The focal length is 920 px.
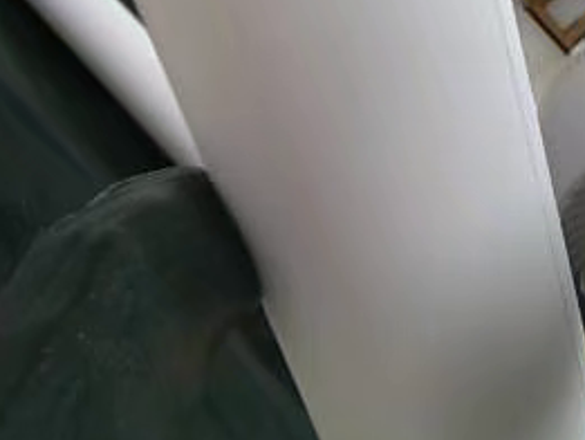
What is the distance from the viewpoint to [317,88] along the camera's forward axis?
0.079 meters

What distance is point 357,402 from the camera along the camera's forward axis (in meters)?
0.097

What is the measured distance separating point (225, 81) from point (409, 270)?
0.079 feet

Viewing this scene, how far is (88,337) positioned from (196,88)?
26 mm

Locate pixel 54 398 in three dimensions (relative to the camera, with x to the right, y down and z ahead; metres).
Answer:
(-0.016, 0.012, 0.066)

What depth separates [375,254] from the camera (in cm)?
8.5

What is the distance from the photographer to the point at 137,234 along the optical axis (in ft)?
0.252

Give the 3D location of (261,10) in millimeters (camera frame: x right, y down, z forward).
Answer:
(-3, -17, 76)

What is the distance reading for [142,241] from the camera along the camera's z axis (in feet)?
0.253

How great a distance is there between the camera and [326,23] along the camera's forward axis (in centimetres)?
7.6

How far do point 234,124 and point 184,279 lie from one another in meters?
0.015

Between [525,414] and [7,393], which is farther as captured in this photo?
[525,414]

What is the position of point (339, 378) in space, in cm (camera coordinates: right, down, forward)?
(0.5, 1.6, 9.7)

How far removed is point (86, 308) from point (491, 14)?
0.142 ft

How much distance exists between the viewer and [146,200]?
81 millimetres

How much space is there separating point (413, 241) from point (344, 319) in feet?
0.038

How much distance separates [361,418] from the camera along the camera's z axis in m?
0.098

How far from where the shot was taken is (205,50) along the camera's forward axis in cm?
8.1

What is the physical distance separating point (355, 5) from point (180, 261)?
2.6 cm

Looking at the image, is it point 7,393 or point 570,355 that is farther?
point 570,355
